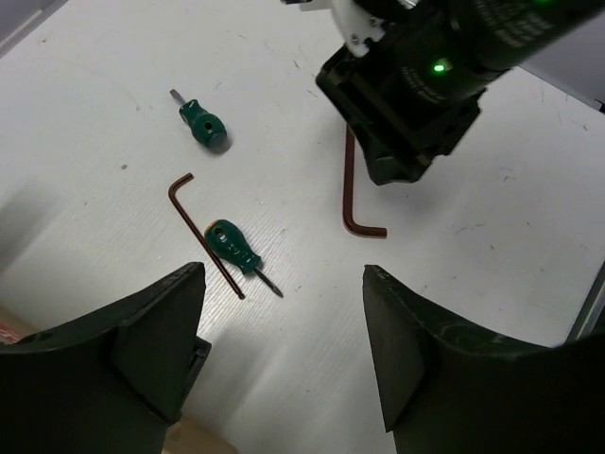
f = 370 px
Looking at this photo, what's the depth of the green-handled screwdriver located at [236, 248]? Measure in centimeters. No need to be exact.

about 36 centimeters

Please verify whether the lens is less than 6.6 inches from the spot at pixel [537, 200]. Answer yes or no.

no

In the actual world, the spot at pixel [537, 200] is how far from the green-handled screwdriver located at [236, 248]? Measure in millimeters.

about 333 millimeters

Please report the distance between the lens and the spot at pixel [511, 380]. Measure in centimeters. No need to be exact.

about 5 centimeters

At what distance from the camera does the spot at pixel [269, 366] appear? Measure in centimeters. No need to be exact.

about 35 centimeters

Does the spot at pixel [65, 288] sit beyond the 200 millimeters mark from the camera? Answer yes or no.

yes

